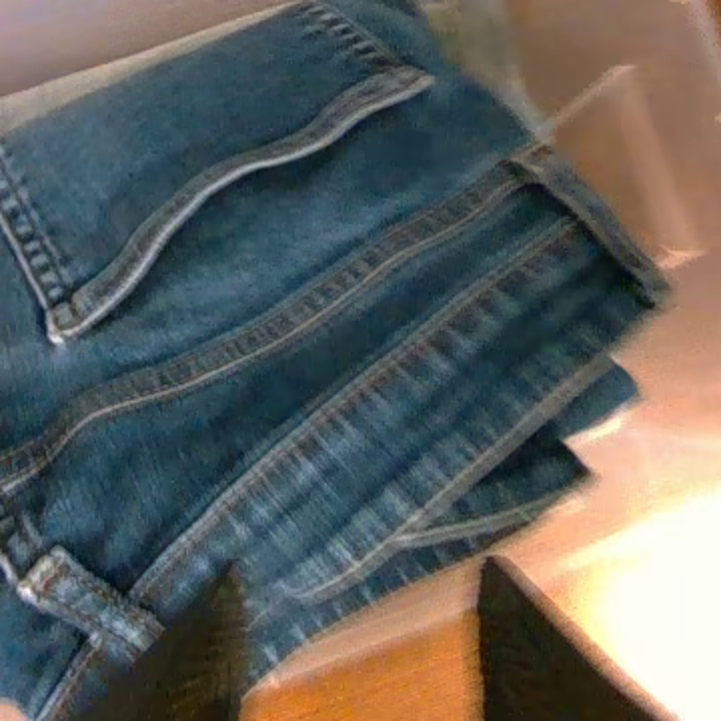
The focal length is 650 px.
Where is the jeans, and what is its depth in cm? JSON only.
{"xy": [233, 321], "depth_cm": 21.1}
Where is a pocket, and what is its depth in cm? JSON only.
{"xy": [109, 171], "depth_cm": 21.9}
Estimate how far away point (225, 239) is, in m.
0.211
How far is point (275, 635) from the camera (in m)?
0.193
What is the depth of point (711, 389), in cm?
38.5
